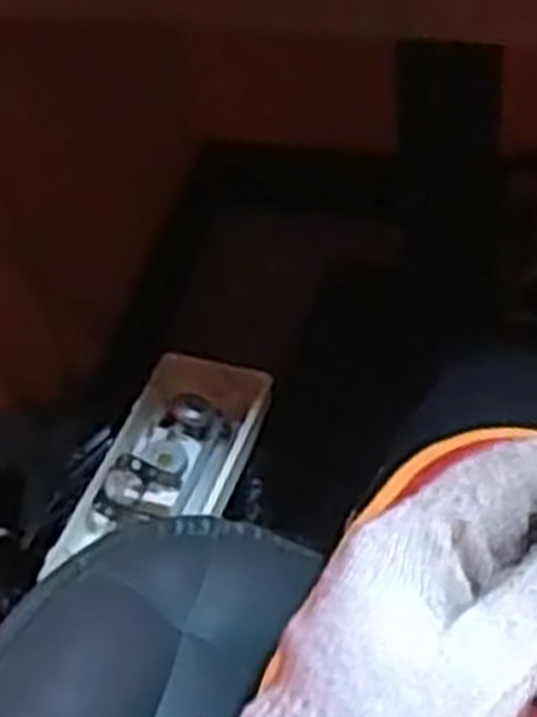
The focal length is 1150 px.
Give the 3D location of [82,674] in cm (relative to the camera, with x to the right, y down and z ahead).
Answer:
(-8.5, 14.6, 53.1)

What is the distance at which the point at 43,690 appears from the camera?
516 mm

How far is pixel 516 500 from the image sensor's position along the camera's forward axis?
0.33m

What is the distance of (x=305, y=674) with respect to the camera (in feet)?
1.03

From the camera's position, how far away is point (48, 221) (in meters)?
1.07

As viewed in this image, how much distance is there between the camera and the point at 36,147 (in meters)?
1.03

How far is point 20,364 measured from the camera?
108.2cm

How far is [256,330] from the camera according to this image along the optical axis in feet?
4.64

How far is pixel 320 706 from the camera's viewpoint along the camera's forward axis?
0.31m

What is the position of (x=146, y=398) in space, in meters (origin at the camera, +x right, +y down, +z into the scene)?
(-0.105, 0.035, 1.006)

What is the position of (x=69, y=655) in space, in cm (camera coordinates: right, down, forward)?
(-9.1, 13.7, 53.1)

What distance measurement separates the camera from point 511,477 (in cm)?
32.7
